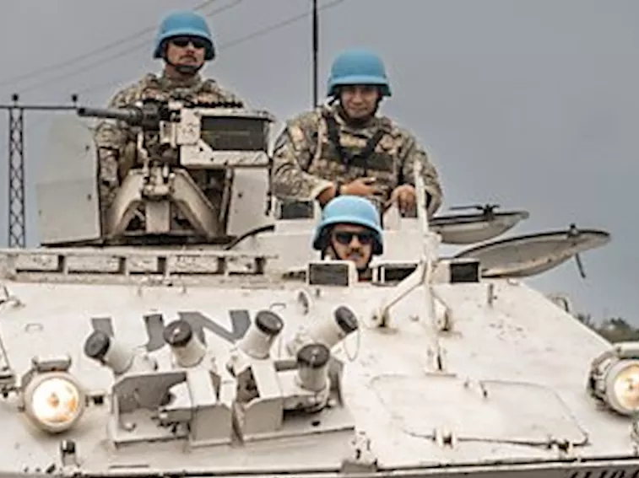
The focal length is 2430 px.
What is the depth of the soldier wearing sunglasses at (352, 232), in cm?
903.1
